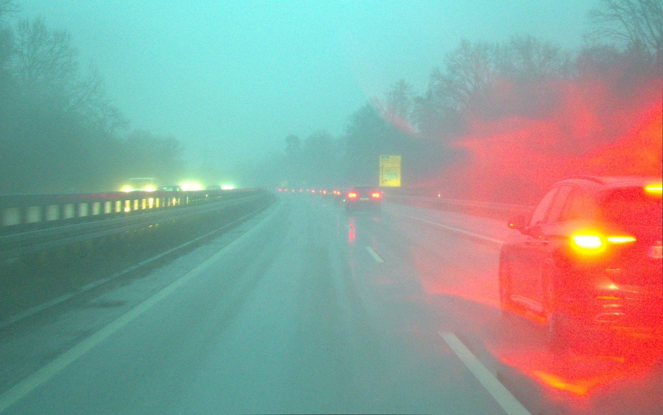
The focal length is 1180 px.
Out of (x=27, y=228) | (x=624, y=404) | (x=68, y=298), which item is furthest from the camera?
(x=27, y=228)

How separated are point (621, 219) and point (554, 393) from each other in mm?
1410

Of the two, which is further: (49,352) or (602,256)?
(49,352)

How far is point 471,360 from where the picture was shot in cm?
1049

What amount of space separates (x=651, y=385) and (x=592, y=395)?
1.45 ft

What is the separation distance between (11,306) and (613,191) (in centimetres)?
724

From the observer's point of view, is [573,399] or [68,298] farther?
[68,298]

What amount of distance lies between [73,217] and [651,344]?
1351 cm

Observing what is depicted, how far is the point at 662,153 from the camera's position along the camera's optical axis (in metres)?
9.00

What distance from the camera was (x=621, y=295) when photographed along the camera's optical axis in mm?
8899

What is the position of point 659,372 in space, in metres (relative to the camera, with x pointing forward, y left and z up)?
(8.90, -2.49, -1.27)

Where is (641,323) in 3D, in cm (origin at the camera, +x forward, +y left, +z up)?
(887, -234, -89)

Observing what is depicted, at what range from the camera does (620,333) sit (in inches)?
351

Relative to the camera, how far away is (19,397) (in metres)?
8.51

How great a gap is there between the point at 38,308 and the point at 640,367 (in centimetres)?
718

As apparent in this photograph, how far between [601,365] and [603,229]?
3.44ft

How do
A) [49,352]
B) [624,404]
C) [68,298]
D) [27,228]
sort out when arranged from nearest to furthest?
[624,404]
[49,352]
[68,298]
[27,228]

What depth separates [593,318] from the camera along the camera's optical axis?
9002mm

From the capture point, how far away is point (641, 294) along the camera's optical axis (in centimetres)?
886

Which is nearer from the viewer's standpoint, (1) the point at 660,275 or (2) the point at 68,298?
(1) the point at 660,275

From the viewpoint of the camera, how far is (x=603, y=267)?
357 inches

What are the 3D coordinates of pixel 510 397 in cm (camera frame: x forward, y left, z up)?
(864, -132, -141)

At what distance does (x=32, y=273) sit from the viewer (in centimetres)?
1557
